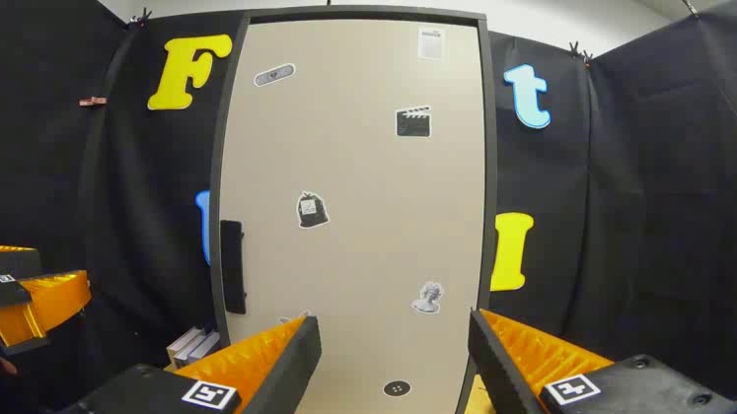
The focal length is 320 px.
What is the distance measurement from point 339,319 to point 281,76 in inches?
15.50

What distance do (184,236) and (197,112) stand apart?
43.8cm

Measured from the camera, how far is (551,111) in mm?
945

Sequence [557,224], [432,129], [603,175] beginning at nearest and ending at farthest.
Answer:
[432,129], [603,175], [557,224]

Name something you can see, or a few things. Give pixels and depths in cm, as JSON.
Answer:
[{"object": "black handle", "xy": [232, 266], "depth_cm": 39.2}]

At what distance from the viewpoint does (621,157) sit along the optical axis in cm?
70.2

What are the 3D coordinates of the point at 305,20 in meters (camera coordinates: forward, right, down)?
(0.401, -0.104, -0.324)

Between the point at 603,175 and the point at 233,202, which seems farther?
the point at 603,175

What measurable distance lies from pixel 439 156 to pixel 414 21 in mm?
242

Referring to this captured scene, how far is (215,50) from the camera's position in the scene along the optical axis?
875mm

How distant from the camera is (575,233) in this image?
971 millimetres

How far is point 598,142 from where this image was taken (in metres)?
0.805

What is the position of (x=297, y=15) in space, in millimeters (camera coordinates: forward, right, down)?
(398, -118, -335)

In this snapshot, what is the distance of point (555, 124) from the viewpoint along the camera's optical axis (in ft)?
3.117

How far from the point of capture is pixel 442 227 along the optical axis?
38.9 centimetres

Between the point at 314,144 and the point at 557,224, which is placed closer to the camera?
the point at 314,144

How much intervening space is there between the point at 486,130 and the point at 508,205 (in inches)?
29.79

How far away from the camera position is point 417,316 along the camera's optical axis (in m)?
0.398
